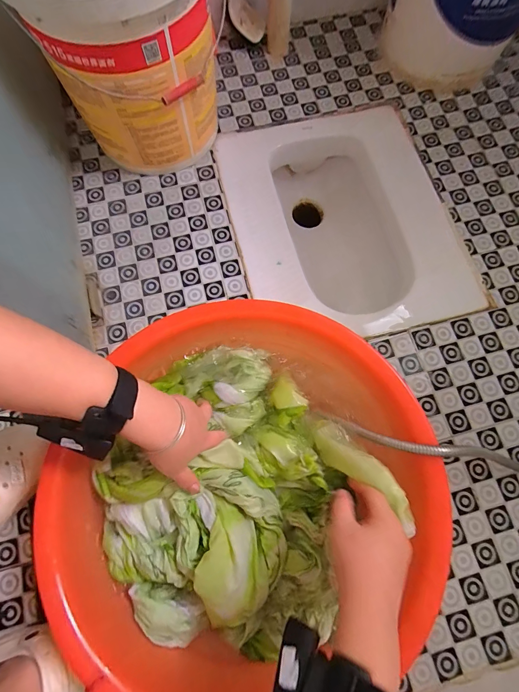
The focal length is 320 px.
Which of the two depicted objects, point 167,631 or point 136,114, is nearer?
point 167,631

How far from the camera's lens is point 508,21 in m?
0.597

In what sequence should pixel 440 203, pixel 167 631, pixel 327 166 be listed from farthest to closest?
1. pixel 327 166
2. pixel 440 203
3. pixel 167 631

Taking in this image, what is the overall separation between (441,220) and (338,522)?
1.982 feet

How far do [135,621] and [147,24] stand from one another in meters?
0.759

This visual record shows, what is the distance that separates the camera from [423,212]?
655 mm

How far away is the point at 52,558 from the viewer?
1.177 ft

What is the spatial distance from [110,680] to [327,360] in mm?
430

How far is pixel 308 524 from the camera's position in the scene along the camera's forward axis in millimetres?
416

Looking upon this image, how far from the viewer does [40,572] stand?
0.347 meters

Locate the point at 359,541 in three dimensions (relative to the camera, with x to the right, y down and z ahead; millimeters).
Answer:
(98, 192, 316)

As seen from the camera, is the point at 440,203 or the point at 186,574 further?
the point at 440,203

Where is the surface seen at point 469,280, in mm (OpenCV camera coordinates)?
(396, -124, 609)

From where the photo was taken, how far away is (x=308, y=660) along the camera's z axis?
0.271 metres

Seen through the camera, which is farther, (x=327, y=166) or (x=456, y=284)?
(x=327, y=166)

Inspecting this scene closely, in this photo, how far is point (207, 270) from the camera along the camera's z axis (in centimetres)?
61.5

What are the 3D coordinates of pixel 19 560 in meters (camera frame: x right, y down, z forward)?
(-0.345, 0.309, 0.465)

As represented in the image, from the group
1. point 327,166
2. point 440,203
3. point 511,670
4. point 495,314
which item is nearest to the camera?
point 511,670

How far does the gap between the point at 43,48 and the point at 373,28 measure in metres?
0.724

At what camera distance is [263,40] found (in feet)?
2.348

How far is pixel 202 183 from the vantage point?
2.190 ft

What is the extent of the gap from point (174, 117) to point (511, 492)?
2.729 feet

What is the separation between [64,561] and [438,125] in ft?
3.299
